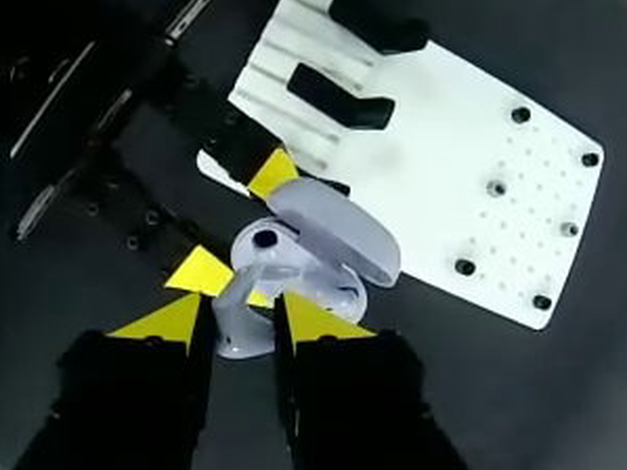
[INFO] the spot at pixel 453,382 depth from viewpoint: 32 centimetres
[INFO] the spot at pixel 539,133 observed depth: 31 centimetres
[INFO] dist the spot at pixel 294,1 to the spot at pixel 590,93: 27 centimetres
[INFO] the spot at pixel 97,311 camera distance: 28 centimetres
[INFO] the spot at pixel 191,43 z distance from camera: 28 centimetres
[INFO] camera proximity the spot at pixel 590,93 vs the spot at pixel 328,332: The spot at pixel 328,332
